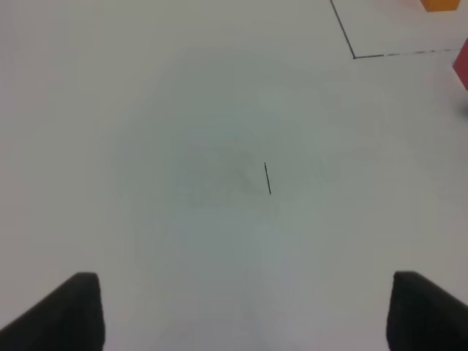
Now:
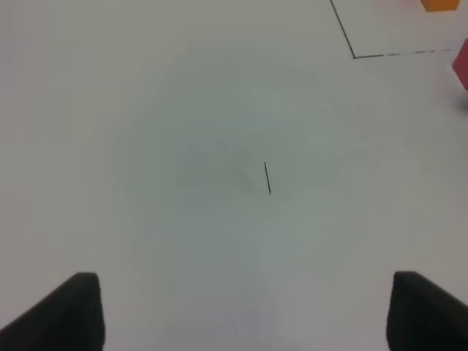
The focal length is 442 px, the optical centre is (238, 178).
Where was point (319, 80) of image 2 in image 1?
[320, 80]
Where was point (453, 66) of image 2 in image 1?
[453, 66]
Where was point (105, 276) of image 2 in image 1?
[105, 275]
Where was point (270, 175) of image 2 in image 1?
[270, 176]
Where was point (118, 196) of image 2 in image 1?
[117, 196]
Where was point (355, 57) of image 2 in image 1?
[355, 57]
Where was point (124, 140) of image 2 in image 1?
[124, 139]
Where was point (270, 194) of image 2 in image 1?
[270, 194]
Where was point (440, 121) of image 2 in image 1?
[440, 121]
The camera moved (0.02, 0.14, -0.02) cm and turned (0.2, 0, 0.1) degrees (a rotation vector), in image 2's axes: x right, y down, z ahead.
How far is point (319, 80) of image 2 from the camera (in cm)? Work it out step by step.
In image 1: (320, 80)
Lens distortion: small
With the camera's turn undone = (320, 80) rotated by (-0.2, 0, -0.1) degrees = (320, 81)
Shift in x = 320 - 319 = 1 px, too small to triangulate
Depth ≈ 50.1 cm
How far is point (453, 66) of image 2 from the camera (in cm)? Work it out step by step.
In image 1: (453, 66)
Lens distortion: small
With the camera's turn undone = (453, 66) rotated by (-0.2, 0, -0.1) degrees = (453, 67)
Shift in y = 67 - 66 = 1 px, too small to triangulate
Depth ≈ 50.2 cm
